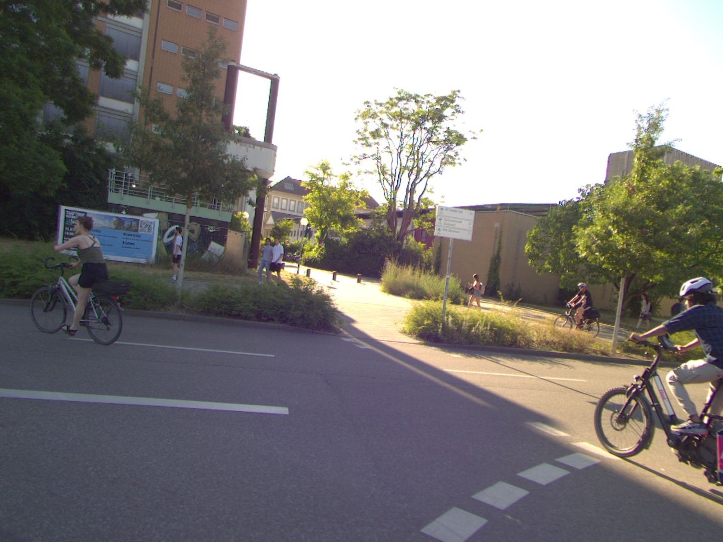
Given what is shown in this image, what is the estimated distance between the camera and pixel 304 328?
451 inches

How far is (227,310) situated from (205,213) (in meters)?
11.3

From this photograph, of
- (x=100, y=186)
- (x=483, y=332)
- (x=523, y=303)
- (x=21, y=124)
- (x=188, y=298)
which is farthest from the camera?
(x=523, y=303)

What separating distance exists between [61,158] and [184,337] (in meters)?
21.7

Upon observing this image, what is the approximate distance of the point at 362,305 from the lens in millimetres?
17557

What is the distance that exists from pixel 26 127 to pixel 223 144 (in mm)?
13512

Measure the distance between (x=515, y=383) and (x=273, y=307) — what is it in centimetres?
573

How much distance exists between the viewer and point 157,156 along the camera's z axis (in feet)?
38.1

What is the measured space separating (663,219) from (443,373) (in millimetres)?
9432

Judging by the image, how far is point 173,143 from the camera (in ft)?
36.8

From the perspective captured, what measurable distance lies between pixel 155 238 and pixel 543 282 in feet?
82.5

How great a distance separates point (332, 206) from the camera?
159ft

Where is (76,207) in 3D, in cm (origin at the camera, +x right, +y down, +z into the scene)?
(-1238, -263, 2230)

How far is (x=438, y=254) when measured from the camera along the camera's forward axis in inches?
1518

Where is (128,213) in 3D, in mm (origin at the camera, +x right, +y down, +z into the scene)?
(-9358, -2210, 20494)

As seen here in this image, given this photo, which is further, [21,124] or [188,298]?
[21,124]

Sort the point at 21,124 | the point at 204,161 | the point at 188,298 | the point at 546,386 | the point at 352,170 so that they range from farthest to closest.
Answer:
the point at 352,170 > the point at 21,124 > the point at 188,298 > the point at 204,161 > the point at 546,386

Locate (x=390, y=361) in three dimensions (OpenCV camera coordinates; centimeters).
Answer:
(54, 160, 905)

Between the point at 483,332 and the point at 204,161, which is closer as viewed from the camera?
the point at 204,161

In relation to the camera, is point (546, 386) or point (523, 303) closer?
point (546, 386)

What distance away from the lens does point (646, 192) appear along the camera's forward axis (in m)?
13.2

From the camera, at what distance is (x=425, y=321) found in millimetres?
12400

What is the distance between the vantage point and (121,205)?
66.9 ft
